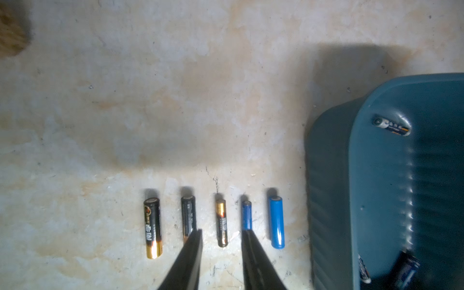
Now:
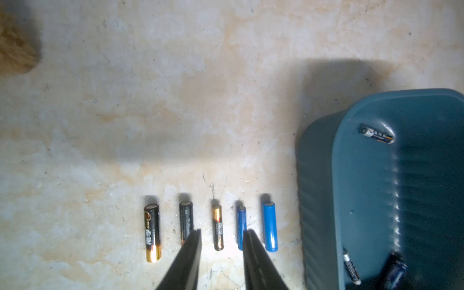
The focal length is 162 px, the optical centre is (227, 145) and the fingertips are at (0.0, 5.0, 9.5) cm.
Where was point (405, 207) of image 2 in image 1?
[419, 203]
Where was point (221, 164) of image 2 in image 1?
[226, 156]
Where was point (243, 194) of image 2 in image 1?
[248, 188]
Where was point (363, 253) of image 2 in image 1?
[373, 251]
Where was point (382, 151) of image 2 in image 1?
[396, 143]
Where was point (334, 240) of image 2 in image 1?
[349, 239]
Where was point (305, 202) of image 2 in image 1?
[315, 198]
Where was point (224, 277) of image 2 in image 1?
[228, 274]
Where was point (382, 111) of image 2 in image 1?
[399, 99]
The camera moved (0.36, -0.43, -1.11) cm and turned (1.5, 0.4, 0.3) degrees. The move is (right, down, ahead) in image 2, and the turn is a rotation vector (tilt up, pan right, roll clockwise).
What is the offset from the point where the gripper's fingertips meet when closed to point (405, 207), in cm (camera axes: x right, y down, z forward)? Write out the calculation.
Same point in image 1: (419, 203)
Lens distortion: small
Corrected for the turn = (419, 203) rotated by (-1.5, -0.4, -0.3) degrees = (418, 206)
Disparity in x = 418 - 405 = 13 px
Pixels from centre = 418 - 227 = 191 px
Depth = (focal length * move right - pixels from centre * move ahead) / disparity = (162 * 0.36 - 191 * (-1.11)) / 13 = (58.32 - (-212.01)) / 13 = 270.33 / 13 = 20.8 cm
Right of the camera ~ 23.0 cm
Down from the camera ~ 7.5 cm
Offset = (right, down, depth) - fingertips = (23.0, 7.5, 20.8) - (0.0, 5.0, 9.5) = (23.0, 2.5, 11.3) cm
Between the fingers? no
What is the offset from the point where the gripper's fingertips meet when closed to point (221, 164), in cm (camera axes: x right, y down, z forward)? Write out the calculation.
Same point in image 1: (226, 156)
Lens distortion: small
Corrected for the turn = (226, 156) rotated by (-1.5, -0.4, -0.3) degrees = (225, 160)
Disparity in x = 225 - 221 = 4 px, too small to triangulate
Estimated depth ~ 17.6 cm
Right of the camera = (x - centre x) * depth / focal length = (221 - 227) * 17.6 / 162 = -0.7 cm
Down from the camera = (y - centre y) * depth / focal length = (164 - 145) * 17.6 / 162 = 2.1 cm
Offset = (right, down, depth) - fingertips = (-0.7, 2.1, 17.6) - (0.0, 5.0, 9.5) = (-0.7, -2.9, 8.1) cm
Between the fingers? no
